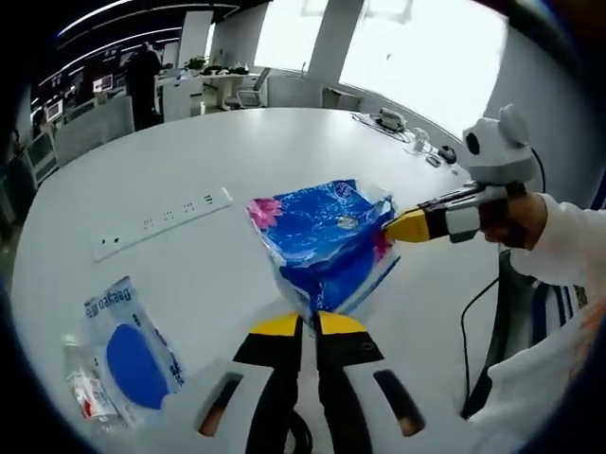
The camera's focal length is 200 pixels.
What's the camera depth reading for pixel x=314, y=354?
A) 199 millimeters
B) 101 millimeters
A) 199 millimeters

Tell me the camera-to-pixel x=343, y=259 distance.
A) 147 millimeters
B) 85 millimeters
A) 147 millimeters

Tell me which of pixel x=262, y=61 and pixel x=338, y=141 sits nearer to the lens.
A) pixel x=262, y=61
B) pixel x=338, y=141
B) pixel x=338, y=141

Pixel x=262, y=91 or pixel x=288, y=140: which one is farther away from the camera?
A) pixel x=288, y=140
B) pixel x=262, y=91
B) pixel x=262, y=91

